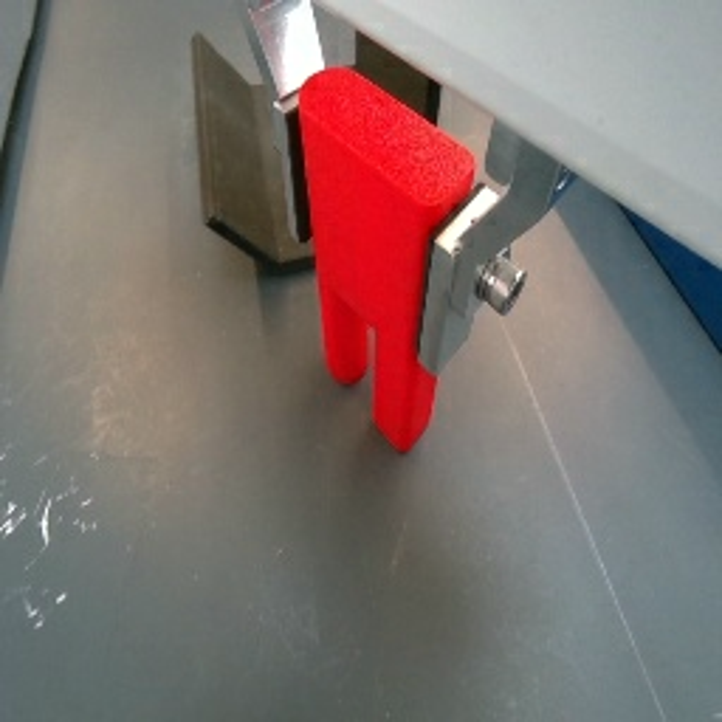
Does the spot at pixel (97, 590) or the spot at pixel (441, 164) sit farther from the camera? The spot at pixel (97, 590).
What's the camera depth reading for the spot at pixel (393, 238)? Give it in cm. Approximately 12.0 cm.
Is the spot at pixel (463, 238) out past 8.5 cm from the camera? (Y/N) Y.
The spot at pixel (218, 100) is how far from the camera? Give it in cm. Approximately 23.8 cm.
